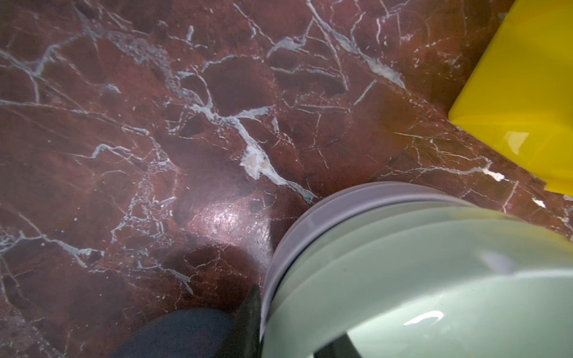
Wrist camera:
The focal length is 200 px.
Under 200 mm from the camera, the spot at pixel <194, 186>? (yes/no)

Yes

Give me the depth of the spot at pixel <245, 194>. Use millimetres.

I'd say 163 mm.

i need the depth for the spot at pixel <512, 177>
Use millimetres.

About 170 mm from the camera.

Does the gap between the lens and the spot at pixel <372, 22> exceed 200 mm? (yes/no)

No

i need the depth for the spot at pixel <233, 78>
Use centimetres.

It's about 14.4 cm away.

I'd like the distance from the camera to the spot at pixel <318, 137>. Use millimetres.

Approximately 156 mm.

